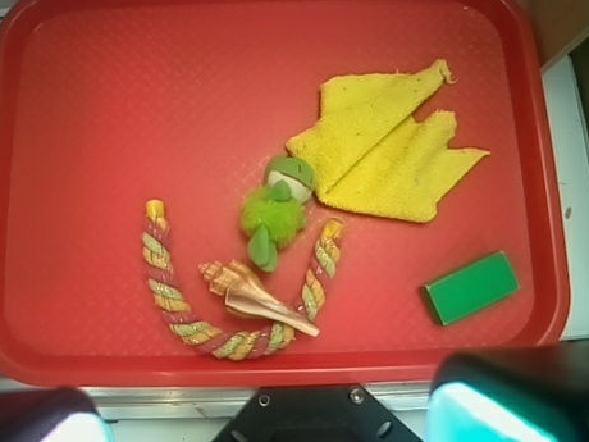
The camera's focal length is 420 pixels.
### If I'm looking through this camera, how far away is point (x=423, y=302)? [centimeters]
Roughly 30 centimeters.

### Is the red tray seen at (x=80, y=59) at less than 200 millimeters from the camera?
no

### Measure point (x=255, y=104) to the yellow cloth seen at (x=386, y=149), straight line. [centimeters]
Estimated: 10 centimeters.

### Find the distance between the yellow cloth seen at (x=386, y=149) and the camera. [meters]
The camera is 0.30 meters from the yellow cloth seen at (x=386, y=149).

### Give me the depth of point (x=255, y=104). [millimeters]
305 millimeters from the camera.

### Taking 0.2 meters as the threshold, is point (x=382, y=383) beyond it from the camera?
yes

